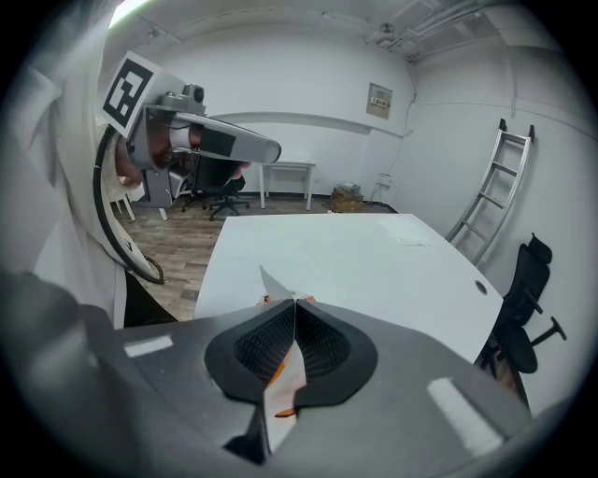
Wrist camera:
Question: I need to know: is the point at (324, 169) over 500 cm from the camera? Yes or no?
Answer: No

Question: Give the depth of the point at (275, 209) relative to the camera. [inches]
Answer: 82 in

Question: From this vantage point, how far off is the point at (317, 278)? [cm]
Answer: 29 cm

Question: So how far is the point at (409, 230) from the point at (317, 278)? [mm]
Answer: 449 mm

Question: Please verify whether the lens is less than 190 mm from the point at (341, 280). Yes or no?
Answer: No

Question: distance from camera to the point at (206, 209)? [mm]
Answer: 2102 mm

